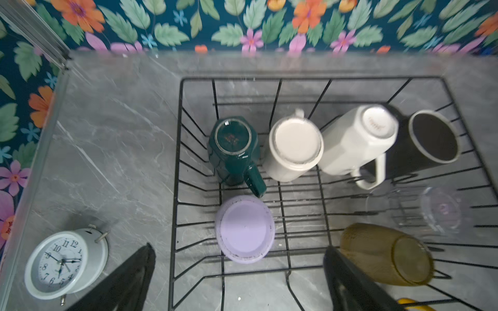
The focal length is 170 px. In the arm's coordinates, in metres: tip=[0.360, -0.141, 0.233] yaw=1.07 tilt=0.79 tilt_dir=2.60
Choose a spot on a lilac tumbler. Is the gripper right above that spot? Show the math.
Lilac tumbler: at (244, 225)
Spot straight below the gripper: (234, 241)
Gap right in the image ≈ 0.011 m
Gap up in the image ≈ 0.014 m
Image right, in the arm's axes = (cos(yaw), sin(yaw)) = (cos(1.07), sin(1.07)) = (0.480, 0.877)
Image up, in the arm's axes = (-sin(yaw), cos(yaw)) = (-0.877, 0.480)
Move = gap right × image right + gap up × image up = 0.011 × (0.480, 0.877) + 0.014 × (-0.877, 0.480) = (-0.007, 0.016) m
Goal = tip + move = (0.360, -0.141) + (-0.007, 0.016) = (0.353, -0.125) m
Length of the move = √((-0.007)² + 0.016²) = 0.017 m
Lined up (within 0.02 m)? 0.017 < 0.02, so yes
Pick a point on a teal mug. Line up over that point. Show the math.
Teal mug: at (234, 141)
Spot straight below the gripper: (234, 241)
Gap right in the image ≈ 0.001 m
Gap up in the image ≈ 0.105 m
Image right, in the arm's axes = (cos(yaw), sin(yaw)) = (cos(1.07), sin(1.07)) = (0.480, 0.877)
Image up, in the arm's axes = (-sin(yaw), cos(yaw)) = (-0.877, 0.480)
Move = gap right × image right + gap up × image up = 0.001 × (0.480, 0.877) + 0.105 × (-0.877, 0.480) = (-0.092, 0.051) m
Goal = tip + move = (0.360, -0.141) + (-0.092, 0.051) = (0.268, -0.090) m
Length of the move = √((-0.092)² + 0.051²) = 0.105 m
Lined up before the move (within 0.02 m)? 0.105 ≥ 0.02, so no
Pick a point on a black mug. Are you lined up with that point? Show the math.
Black mug: at (426, 147)
Spot straight below the gripper: (234, 241)
Gap right in the image ≈ 0.274 m
Gap up in the image ≈ 0.106 m
Image right, in the arm's axes = (cos(yaw), sin(yaw)) = (cos(1.07), sin(1.07)) = (0.480, 0.877)
Image up, in the arm's axes = (-sin(yaw), cos(yaw)) = (-0.877, 0.480)
Move = gap right × image right + gap up × image up = 0.274 × (0.480, 0.877) + 0.106 × (-0.877, 0.480) = (0.039, 0.291) m
Goal = tip + move = (0.360, -0.141) + (0.039, 0.291) = (0.399, 0.150) m
Length of the move = √(0.039² + 0.291²) = 0.294 m
Lined up (within 0.02 m)? 0.294 ≥ 0.02, so no
